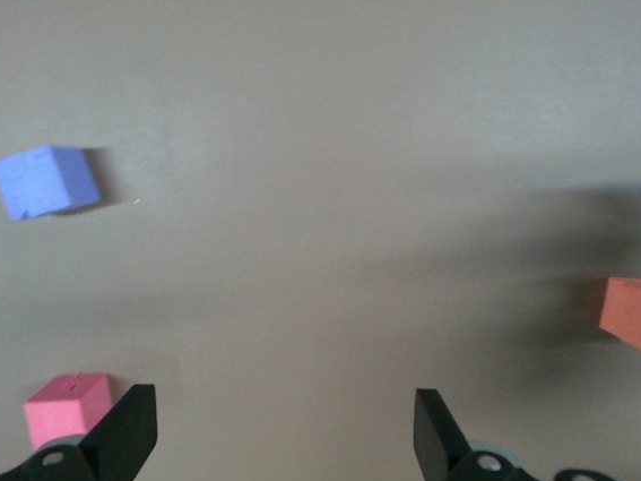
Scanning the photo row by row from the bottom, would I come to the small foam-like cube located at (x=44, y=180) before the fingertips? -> No.
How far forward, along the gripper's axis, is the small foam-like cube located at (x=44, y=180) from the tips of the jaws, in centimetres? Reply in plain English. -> Depth-wise, along the approach, the small foam-like cube located at (x=44, y=180) lies in front of the fingers by 25.3 centimeters.
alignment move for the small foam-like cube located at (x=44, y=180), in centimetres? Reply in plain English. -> Getting the TCP in line with the small foam-like cube located at (x=44, y=180) takes 24.2 centimeters left and 10.3 centimeters up.
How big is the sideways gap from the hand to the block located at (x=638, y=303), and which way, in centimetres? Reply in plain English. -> The lateral offset of the block located at (x=638, y=303) from the gripper fingertips is 33.3 centimeters right.
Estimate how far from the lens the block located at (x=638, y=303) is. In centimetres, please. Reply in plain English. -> The block located at (x=638, y=303) is at a depth of 43.2 centimeters.
